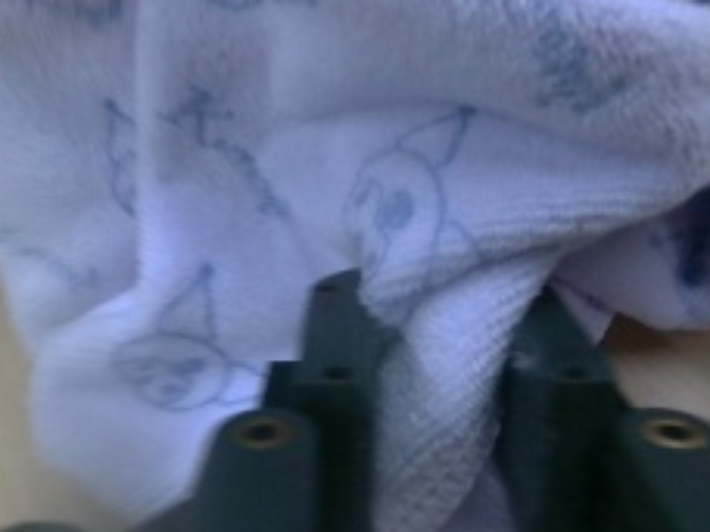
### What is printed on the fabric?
It has blue line drawings of cartoon faces with pointed shapes on top, along with some blue lettering-like marks.

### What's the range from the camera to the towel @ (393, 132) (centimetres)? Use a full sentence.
Relative to the camera, the towel @ (393, 132) sits at a depth of 9.4 cm.

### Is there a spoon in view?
No, there is no spoon in view.

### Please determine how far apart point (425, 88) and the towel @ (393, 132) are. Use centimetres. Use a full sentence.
In the real scene, point (425, 88) and the towel @ (393, 132) are separated by 0.8 cm, point to point.

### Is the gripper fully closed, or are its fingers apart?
Its fingers are apart, with bunched fabric between them.

